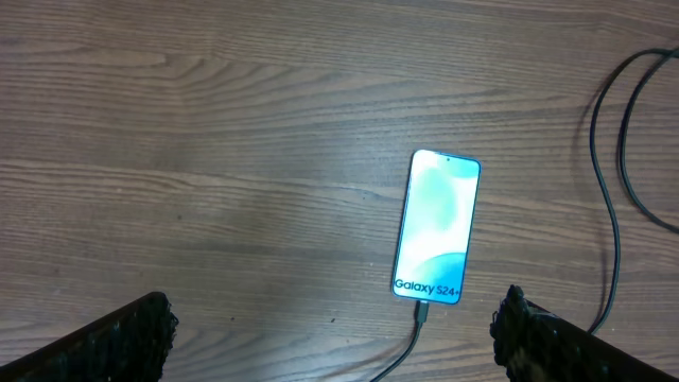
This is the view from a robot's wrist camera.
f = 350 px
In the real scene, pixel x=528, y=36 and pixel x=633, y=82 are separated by 137 mm, point to point.
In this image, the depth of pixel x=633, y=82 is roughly 398 mm.
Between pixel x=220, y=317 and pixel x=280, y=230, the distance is 110 mm.
